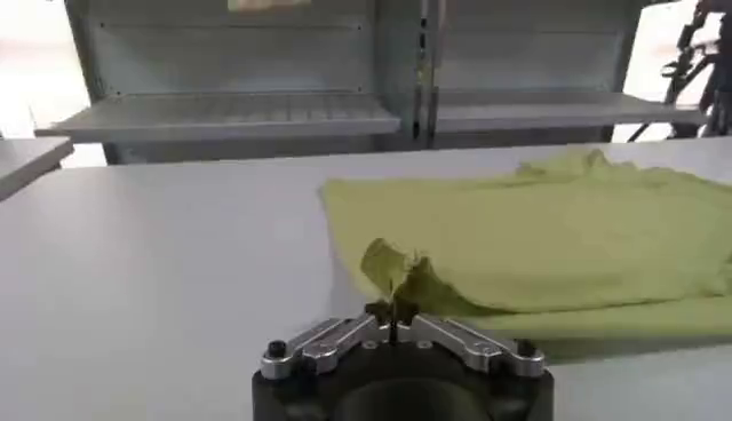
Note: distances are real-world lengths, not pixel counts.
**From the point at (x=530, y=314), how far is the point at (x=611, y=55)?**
approx 1593 mm

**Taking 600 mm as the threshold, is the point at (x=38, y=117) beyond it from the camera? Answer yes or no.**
yes

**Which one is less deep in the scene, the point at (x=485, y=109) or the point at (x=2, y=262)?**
The nearer one is the point at (x=2, y=262).

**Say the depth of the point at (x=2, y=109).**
1286 mm or so.

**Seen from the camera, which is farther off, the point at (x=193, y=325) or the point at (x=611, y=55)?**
The point at (x=611, y=55) is further away.

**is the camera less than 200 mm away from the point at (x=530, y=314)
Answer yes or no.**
no

